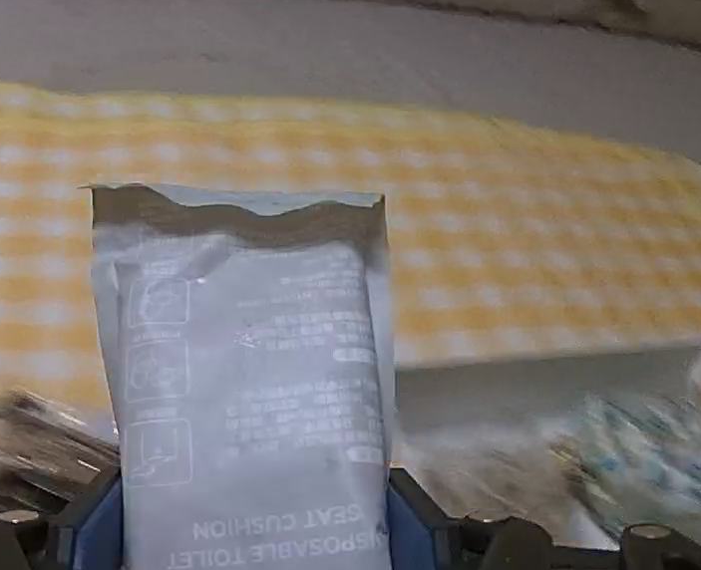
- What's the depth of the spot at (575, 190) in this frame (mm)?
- Approximately 628mm.
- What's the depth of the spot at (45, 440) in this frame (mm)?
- Approximately 308mm.
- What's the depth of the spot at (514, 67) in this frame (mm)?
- Approximately 816mm.
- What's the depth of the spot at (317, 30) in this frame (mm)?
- Approximately 778mm.
